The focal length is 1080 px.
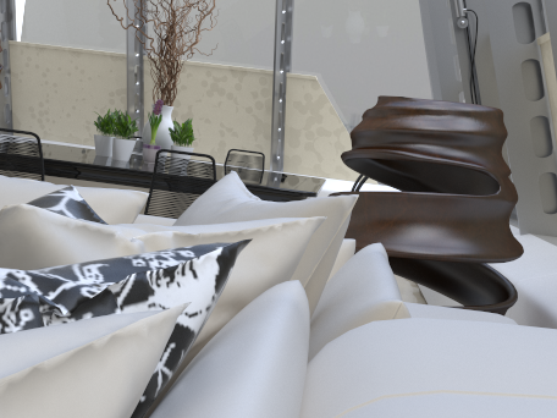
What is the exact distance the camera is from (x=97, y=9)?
11282mm

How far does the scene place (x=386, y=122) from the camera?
3.23m

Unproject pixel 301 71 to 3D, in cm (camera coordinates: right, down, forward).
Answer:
(23, -137, 1076)

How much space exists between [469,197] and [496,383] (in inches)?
84.3

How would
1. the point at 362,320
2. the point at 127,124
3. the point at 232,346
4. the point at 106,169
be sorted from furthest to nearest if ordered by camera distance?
the point at 127,124
the point at 106,169
the point at 362,320
the point at 232,346

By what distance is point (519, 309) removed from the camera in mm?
3856

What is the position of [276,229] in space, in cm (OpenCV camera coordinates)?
(0, 3, 151)

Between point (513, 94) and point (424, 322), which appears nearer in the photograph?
point (424, 322)

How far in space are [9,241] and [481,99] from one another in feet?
19.9

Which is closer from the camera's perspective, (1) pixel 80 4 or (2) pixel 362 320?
(2) pixel 362 320

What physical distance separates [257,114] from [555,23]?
23.4 feet

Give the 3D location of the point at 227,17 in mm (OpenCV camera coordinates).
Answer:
(-501, -1910, 10845)

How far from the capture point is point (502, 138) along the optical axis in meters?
3.28

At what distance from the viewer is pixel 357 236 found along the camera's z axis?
10.5 feet

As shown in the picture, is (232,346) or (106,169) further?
(106,169)

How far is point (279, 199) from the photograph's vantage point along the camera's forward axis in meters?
6.66

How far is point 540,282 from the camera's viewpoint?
388 cm

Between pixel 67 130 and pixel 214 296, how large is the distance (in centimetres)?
1085

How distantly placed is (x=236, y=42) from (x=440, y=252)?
26.4 ft

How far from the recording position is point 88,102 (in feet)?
37.9

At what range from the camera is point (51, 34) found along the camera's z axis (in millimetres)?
11542

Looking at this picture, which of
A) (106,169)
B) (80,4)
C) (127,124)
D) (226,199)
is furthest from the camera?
(80,4)

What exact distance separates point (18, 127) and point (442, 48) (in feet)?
17.5
